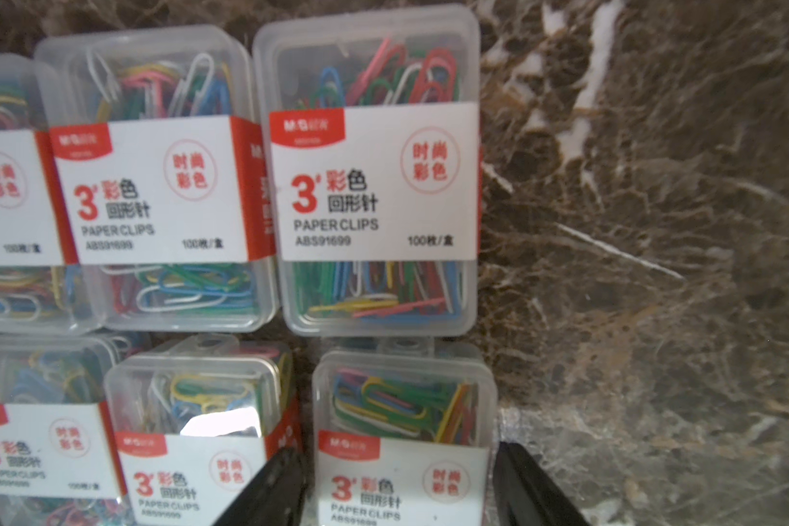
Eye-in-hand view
approach-axis distance from the fingertips to the case seen at (153,73): 1 inch
end effector lateral offset to the case seen at (153,73): 2 inches left
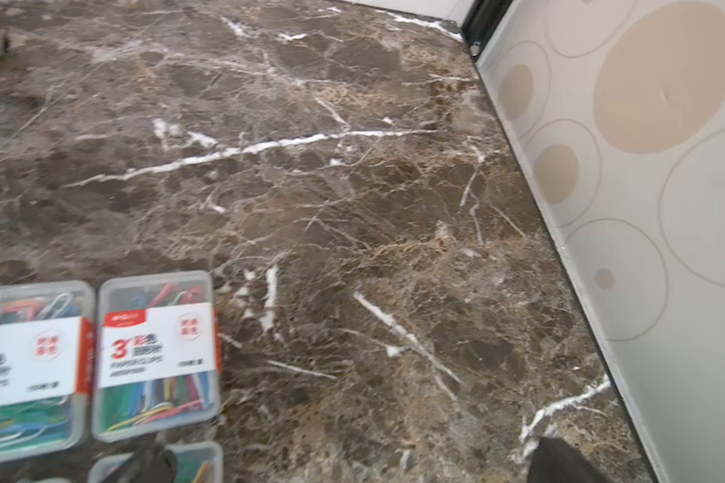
approach-axis distance from the fingertips to the box seen at (158,344): 3 inches
end effector lateral offset to the box seen at (158,344): 4 inches left
